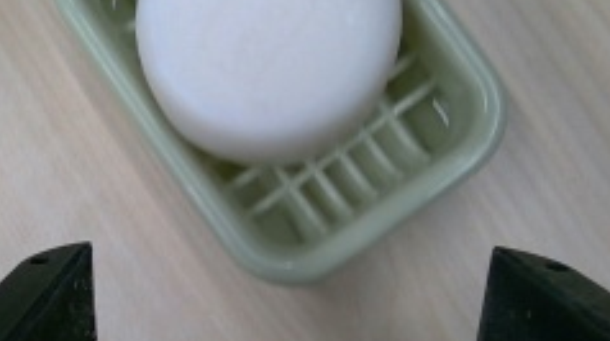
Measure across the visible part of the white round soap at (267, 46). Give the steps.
Actual span ≈ 6.1 cm
Edges: (139, 46), (395, 46)
Span in pixels = 395 - 139 = 256 px
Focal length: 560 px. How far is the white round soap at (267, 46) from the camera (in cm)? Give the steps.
Depth = focal length · actual span / span in pixels = 560 · 6.1 / 256 = 13.3 cm
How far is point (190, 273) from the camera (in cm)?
18.1
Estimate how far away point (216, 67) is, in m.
0.13
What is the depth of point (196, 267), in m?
0.18
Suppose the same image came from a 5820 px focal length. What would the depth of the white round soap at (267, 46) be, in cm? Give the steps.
Depth = focal length · actual span / span in pixels = 5820 · 6.1 / 256 = 138.7 cm
